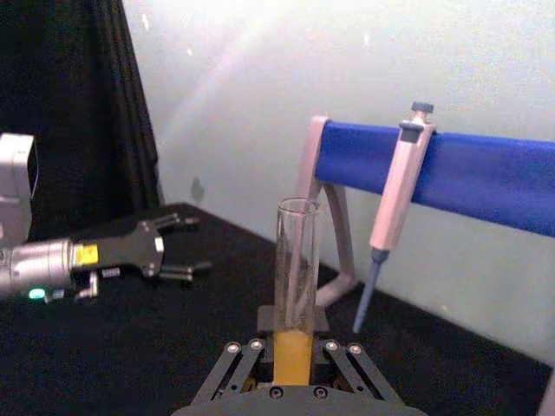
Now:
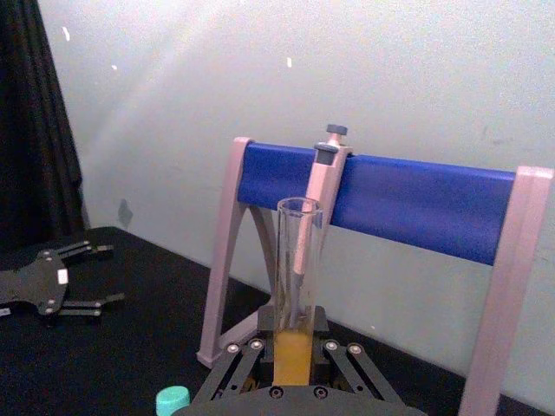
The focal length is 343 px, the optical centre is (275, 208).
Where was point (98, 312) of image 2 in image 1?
[190, 277]
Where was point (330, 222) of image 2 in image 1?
[411, 199]
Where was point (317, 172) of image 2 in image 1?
[401, 151]
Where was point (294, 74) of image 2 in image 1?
[371, 51]
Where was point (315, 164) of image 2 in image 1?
[399, 142]
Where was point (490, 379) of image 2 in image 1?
out of view
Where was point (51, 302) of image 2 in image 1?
[152, 265]
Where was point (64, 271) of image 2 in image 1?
[160, 240]
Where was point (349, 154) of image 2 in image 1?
[434, 132]
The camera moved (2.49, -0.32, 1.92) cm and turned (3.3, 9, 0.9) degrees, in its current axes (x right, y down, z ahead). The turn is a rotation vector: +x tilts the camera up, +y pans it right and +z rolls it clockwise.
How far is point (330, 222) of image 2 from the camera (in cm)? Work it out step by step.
In image 1: (411, 199)
Lens distortion: small
Without the rotation = (411, 199) rotated by (-3.3, -9, -0.9) degrees = (352, 217)
Parallax in x = 352 - 330 = 22 px
Pixels from centre = 352 - 275 = 77 px
Depth = (focal length * move right - pixels from centre * move ahead) / parallax = (343 * 2.49 - 77 * 1.92) / 22 = (854.07 - 147.84) / 22 = 706.23 / 22 = 32.1 cm
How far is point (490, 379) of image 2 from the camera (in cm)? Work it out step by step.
In image 1: out of view, so can't triangulate
Estimated depth: about 24.0 cm
